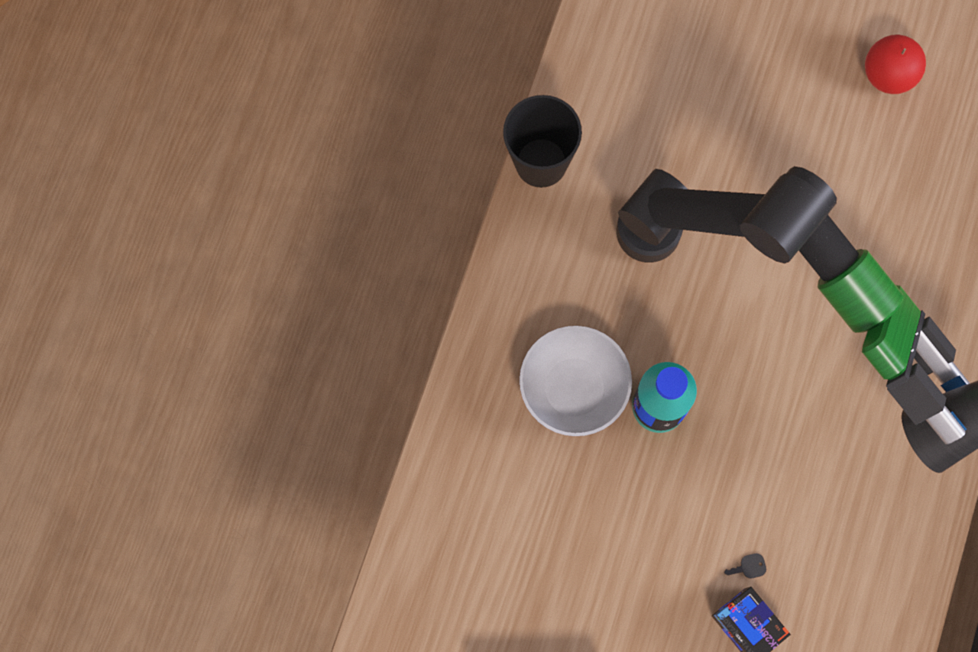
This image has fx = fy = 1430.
Prompt: Can you tell how far the key seen at [749, 566] is from the camera in metres? A rough figure will do.
Response: 1.5 meters

Prompt: Distance from the point at [859, 476] to the cup seen at [542, 138] in metres? A rough figure will do.
Response: 0.5 meters

Prompt: If you stretched a string from the point at [283, 13] straight to the bowl seen at [575, 381], how long would it be in metres? A rough figure will do.
Response: 1.1 meters

Prompt: I'd like to know which is nearer the camera: the point at [437, 331] or the cup seen at [542, 138].
Response: the cup seen at [542, 138]

Prompt: What's the distance to the bottle seen at [664, 397] from the camera position in metres? A rough figure will do.
Response: 1.4 meters

Prompt: What's the range from the camera to the point at [859, 476] in metres? A rough figure will do.
Response: 1.5 meters

Prompt: Distance from the key seen at [749, 566] to the point at [335, 538] in metres? A rough figure will do.
Response: 0.8 meters

